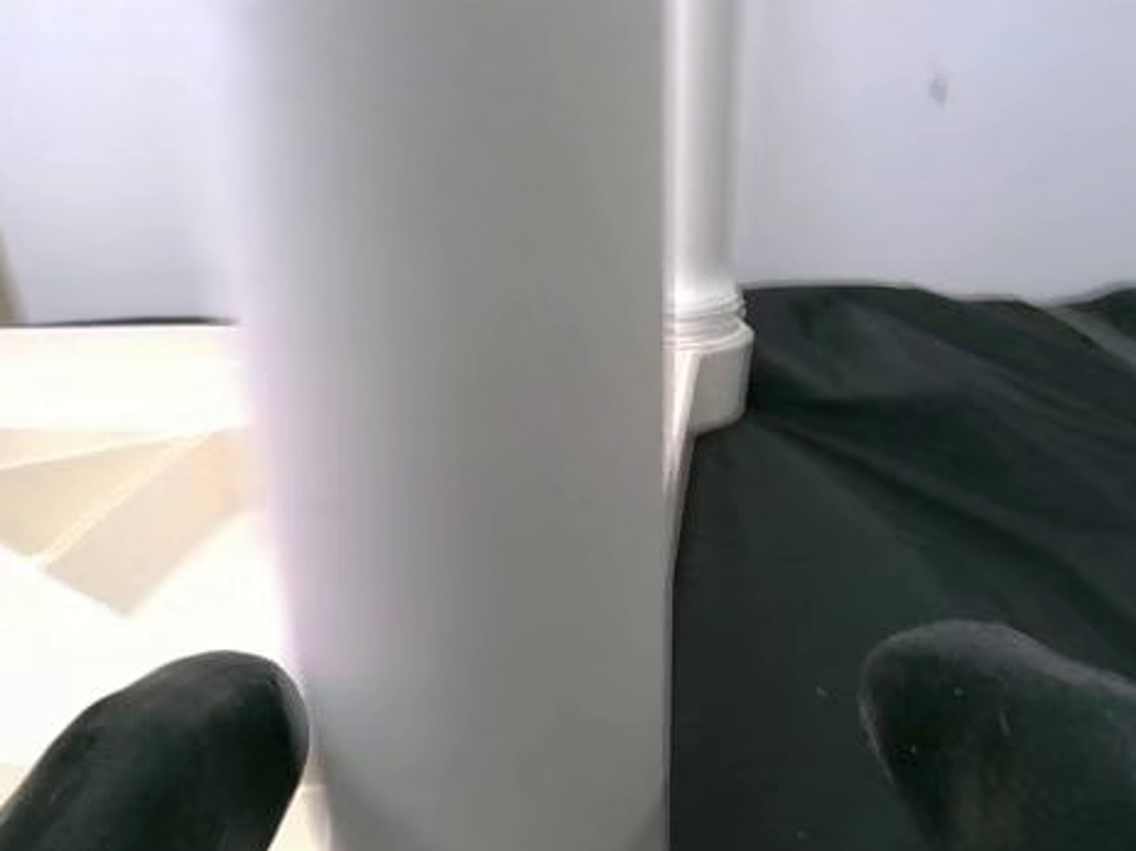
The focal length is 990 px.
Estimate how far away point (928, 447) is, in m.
0.388
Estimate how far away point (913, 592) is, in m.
0.298
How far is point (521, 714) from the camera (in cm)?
9.0
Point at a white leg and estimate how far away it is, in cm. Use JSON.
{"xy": [450, 158], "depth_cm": 7.4}
